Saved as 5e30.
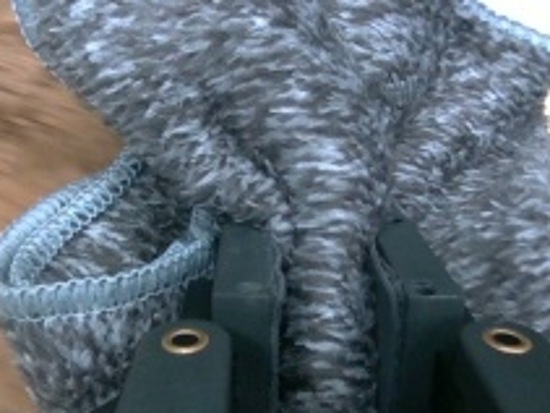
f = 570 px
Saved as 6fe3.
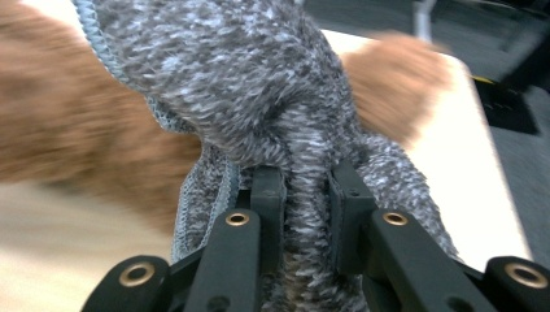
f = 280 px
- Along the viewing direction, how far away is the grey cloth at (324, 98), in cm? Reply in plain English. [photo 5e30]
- The depth of the grey cloth at (324, 98) is 9.6 centimeters.
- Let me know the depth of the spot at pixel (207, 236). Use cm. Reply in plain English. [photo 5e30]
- Seen from the camera, the spot at pixel (207, 236) lies at a depth of 9.7 centimeters.
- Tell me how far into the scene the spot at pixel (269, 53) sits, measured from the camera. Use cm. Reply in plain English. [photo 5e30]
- From the lens, the spot at pixel (269, 53) is about 9.5 centimeters away.
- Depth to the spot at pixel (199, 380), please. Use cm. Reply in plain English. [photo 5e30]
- The depth of the spot at pixel (199, 380) is 6.4 centimeters.
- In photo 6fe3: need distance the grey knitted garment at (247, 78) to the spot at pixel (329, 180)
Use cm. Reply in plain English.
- The grey knitted garment at (247, 78) and the spot at pixel (329, 180) are 3.9 centimeters apart.
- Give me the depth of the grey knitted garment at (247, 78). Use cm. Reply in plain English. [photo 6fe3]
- The distance from the camera to the grey knitted garment at (247, 78) is 7.6 centimeters.
